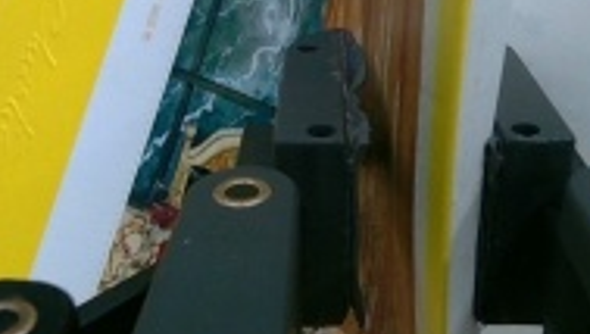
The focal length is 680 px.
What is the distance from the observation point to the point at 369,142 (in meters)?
0.099

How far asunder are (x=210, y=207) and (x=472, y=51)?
0.037 metres

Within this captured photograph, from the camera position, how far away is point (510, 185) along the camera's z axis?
3.19 inches

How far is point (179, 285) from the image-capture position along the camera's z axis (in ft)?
0.206

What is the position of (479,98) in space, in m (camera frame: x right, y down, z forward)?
(0.023, -0.009, 0.083)

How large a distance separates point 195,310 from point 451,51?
0.148 feet

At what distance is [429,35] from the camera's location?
0.087 meters

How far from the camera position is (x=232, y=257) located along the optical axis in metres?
0.066

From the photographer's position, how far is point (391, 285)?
9.7 cm

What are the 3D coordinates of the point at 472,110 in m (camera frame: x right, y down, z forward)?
(0.022, -0.007, 0.083)

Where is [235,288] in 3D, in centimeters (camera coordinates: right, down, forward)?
(-0.5, 1.1, 6.2)

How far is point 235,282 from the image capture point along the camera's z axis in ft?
0.205

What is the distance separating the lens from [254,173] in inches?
3.16

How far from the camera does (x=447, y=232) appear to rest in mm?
87
